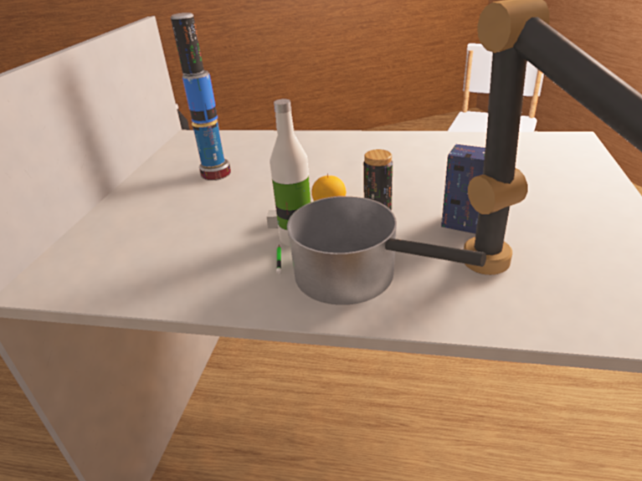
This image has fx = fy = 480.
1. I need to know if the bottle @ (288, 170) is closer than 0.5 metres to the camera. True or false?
False.
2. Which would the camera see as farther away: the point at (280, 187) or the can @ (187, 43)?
The can @ (187, 43).
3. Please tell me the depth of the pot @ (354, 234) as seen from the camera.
About 1.004 metres.
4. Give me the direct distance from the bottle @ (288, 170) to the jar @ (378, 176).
About 0.222 metres.
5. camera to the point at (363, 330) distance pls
About 0.809 metres.
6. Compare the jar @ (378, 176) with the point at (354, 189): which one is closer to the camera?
The jar @ (378, 176).
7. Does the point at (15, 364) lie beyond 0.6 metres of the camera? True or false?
True.
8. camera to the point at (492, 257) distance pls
About 0.896 metres.
